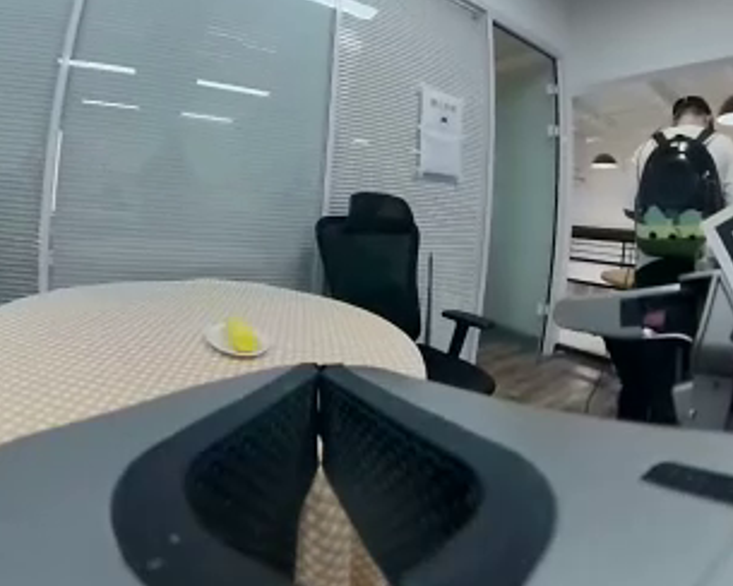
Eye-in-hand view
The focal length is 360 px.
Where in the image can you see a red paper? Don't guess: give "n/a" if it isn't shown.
n/a
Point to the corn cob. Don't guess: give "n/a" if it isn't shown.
(239, 335)
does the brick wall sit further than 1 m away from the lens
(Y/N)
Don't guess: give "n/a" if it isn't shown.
n/a
